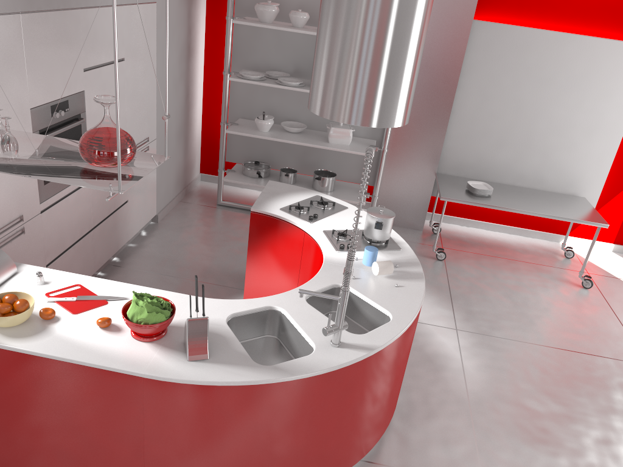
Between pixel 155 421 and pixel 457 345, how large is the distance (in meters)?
2.56

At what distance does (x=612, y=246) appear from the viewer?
612cm

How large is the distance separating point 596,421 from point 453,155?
2960mm

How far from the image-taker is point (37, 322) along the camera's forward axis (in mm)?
2386

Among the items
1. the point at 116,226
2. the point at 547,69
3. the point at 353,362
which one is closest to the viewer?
the point at 353,362

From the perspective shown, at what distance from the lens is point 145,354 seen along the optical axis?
2.29 m

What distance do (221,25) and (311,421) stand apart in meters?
4.59

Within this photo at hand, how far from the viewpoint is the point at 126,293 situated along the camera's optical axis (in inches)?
105

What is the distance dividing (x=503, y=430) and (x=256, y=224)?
6.90 feet

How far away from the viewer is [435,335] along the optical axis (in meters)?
4.22

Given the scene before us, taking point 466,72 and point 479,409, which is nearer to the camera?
point 479,409

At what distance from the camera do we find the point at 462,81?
5.34 meters

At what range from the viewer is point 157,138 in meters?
5.00

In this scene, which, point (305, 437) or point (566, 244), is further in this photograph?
point (566, 244)

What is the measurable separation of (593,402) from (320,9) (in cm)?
317

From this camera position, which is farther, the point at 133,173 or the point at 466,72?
the point at 466,72

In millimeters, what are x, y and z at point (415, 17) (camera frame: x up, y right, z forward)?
(1175, 565, 2939)

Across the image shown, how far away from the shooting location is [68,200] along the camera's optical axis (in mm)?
3662

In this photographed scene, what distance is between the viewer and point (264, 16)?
4937 mm

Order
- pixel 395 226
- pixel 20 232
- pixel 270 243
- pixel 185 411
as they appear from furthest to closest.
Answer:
1. pixel 395 226
2. pixel 270 243
3. pixel 20 232
4. pixel 185 411

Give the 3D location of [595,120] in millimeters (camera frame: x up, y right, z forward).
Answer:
(1112, 2801, 5314)

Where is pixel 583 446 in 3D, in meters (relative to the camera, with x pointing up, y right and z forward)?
(-1.32, 1.69, 3.35)

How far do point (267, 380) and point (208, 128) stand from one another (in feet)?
14.8
